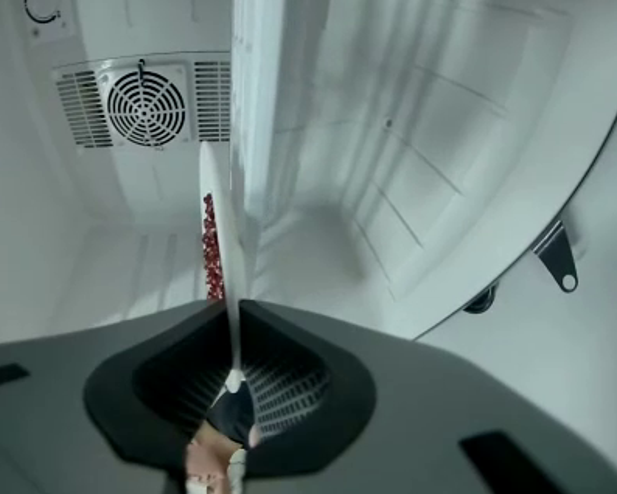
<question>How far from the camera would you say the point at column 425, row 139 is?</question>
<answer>It's about 19.6 cm away.</answer>
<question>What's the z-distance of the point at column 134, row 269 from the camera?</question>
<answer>It's about 24.4 cm away.</answer>
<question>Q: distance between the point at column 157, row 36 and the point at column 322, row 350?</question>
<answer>roughly 24.8 cm</answer>
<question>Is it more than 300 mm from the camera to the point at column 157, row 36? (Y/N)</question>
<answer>N.</answer>
